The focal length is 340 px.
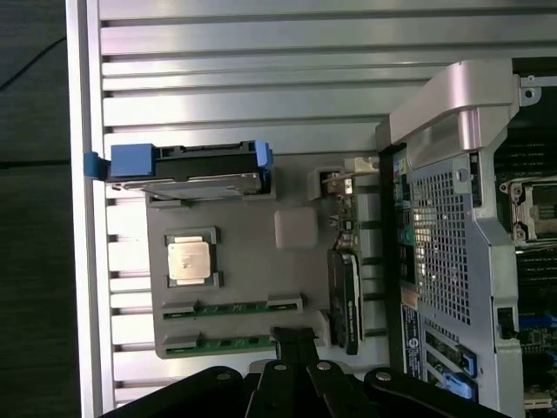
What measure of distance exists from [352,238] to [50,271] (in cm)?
125.2

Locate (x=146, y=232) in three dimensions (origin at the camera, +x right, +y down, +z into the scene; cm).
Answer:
(-14.3, 2.2, 37.3)

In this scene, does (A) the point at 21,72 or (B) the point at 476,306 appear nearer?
(B) the point at 476,306

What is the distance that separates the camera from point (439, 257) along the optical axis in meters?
0.278

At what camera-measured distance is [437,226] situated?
280 millimetres

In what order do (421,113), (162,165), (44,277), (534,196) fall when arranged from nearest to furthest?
(162,165) → (421,113) → (534,196) → (44,277)

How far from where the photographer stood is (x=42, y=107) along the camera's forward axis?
4.006 feet

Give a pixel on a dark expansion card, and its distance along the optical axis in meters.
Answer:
(345,296), 0.299 meters

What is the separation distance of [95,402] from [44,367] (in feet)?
3.507

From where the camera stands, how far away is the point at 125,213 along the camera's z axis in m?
0.375

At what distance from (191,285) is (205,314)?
3.4 centimetres

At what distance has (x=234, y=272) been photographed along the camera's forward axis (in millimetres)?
368

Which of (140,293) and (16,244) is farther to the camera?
(16,244)

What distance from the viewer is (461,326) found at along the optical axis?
0.248 meters

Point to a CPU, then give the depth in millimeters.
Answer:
[190,259], 354 millimeters

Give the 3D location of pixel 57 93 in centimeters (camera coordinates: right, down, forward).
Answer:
(-79.7, -43.1, 122.3)

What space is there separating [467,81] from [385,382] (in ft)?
0.656

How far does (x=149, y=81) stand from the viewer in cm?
38.0

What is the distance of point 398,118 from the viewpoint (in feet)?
1.016
